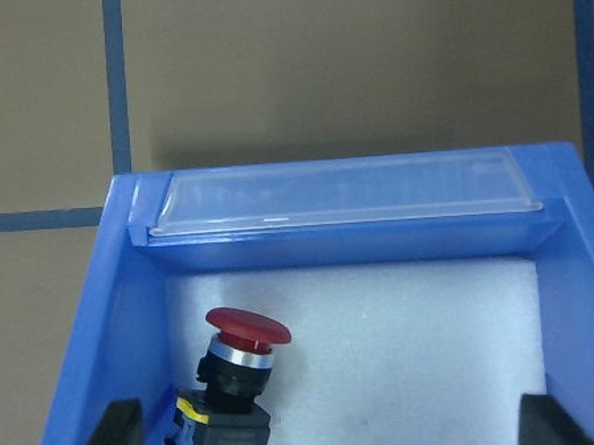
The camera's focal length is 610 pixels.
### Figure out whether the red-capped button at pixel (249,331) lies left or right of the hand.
left

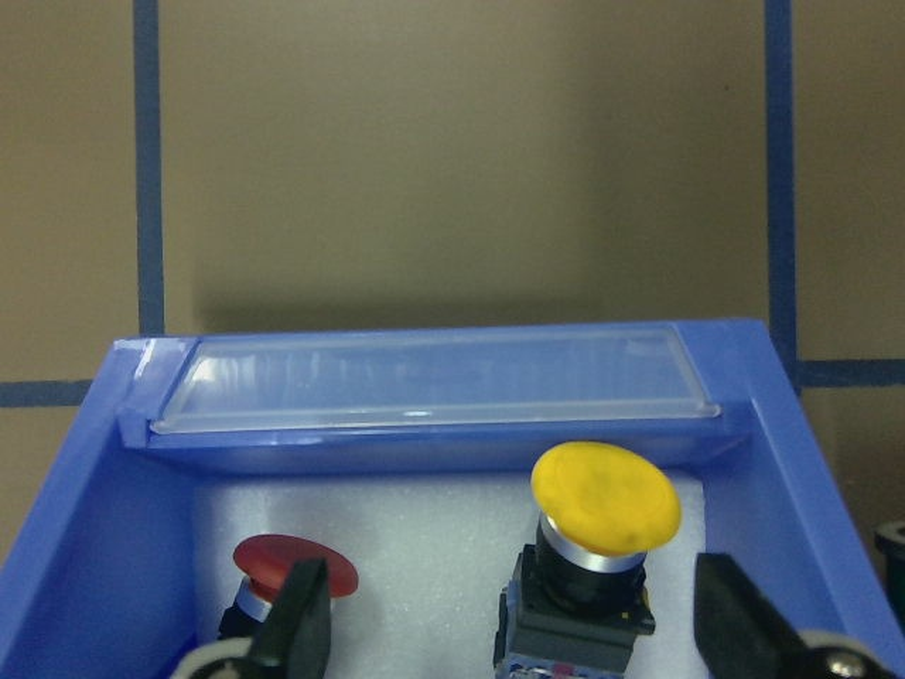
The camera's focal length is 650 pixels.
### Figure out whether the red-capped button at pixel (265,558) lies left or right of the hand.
left

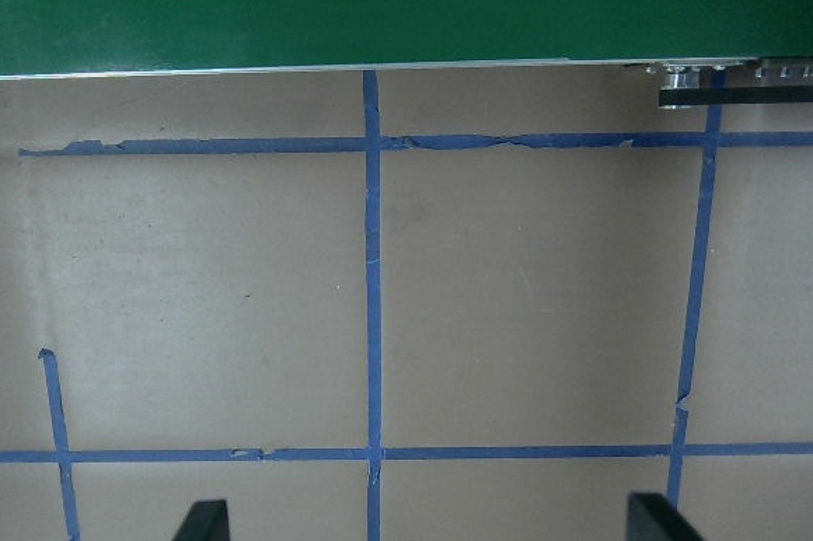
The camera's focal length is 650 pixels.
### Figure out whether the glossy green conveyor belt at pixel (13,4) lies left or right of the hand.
left

